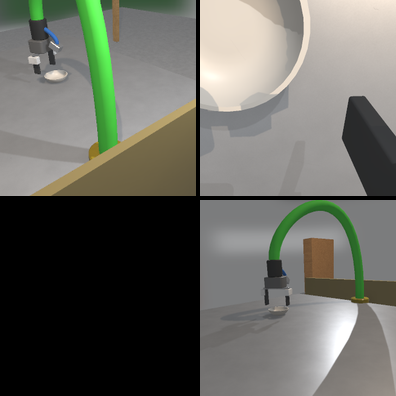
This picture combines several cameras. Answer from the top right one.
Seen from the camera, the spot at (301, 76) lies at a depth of 14 cm.
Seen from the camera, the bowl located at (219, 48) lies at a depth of 12 cm.
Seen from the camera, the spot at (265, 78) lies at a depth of 13 cm.
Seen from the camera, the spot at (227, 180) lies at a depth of 18 cm.
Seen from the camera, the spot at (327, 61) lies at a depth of 14 cm.
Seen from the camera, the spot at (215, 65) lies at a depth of 13 cm.
